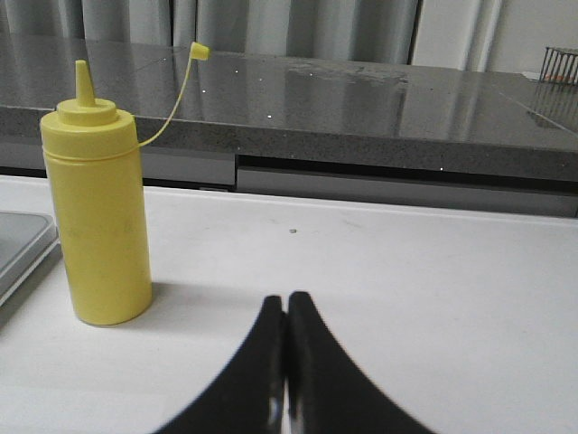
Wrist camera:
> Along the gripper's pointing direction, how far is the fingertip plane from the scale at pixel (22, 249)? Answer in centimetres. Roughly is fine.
Approximately 25 centimetres.
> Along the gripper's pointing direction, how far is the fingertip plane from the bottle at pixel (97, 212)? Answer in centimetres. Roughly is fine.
Approximately 19 centimetres.
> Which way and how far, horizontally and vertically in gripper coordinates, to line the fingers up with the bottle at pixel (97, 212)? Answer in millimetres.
Move the gripper 135 millimetres left and 42 millimetres down.
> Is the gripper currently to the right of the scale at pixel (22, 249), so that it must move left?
yes
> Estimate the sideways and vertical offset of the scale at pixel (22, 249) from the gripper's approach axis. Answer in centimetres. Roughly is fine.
The in-plane displacement from the gripper axis to the scale at pixel (22, 249) amounts to 23 centimetres left and 10 centimetres down.
